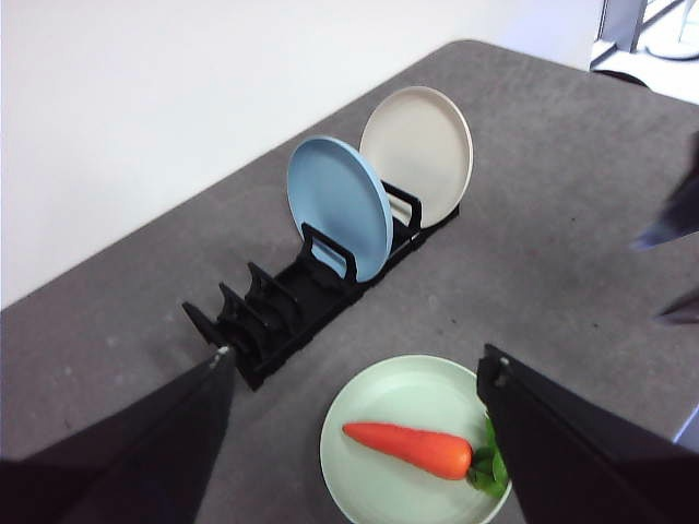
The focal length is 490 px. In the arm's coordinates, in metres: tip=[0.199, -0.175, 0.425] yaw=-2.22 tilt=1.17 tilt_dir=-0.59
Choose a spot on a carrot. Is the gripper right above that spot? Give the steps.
Carrot: pixel (410, 448)
Where the gripper would land: below the image
Offset right in the image ≈ -0.004 m
Offset up in the image ≈ 0.156 m
Image right, in the arm's axes = (cos(yaw), sin(yaw)) = (cos(-2.22), sin(-2.22)) = (-0.605, -0.797)
Image up, in the arm's axes = (-sin(yaw), cos(yaw)) = (0.797, -0.605)
Move = offset right · image right + offset up · image up = -0.004 · (-0.605, -0.797) + 0.156 · (0.797, -0.605) = (0.127, -0.091) m
Target = tip + move = (0.199, -0.175) + (0.127, -0.091) = (0.326, -0.266) m
Length of the move = √(0.127² + (-0.091)²) = 0.156 m
Lined up (within 0.02 m)? 0.156 ≥ 0.02, so no
